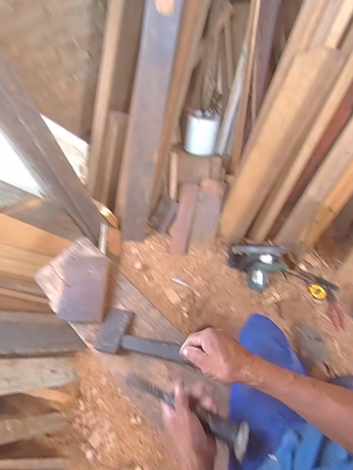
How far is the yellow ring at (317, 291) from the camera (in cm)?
133.4
